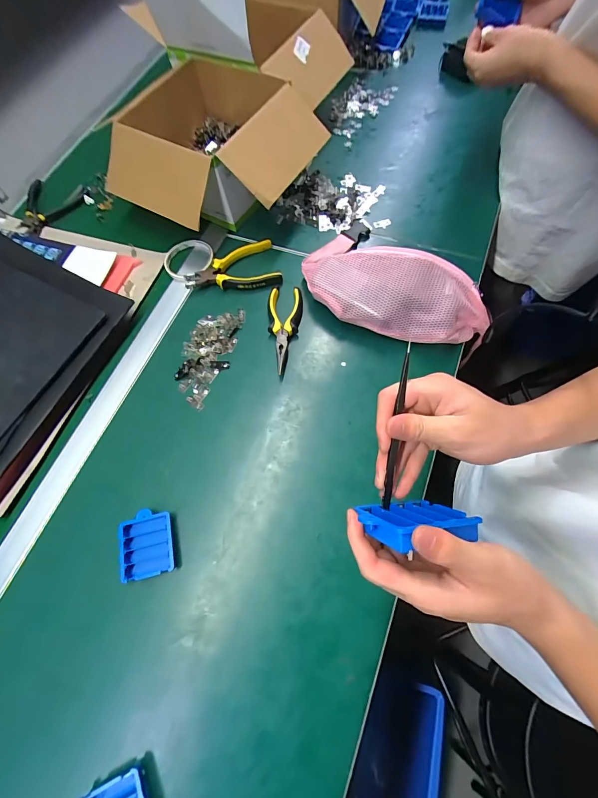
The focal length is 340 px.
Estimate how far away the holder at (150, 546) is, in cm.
43.3
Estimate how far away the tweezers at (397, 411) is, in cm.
26.5
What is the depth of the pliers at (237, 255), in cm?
58.9
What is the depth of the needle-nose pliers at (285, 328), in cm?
54.2
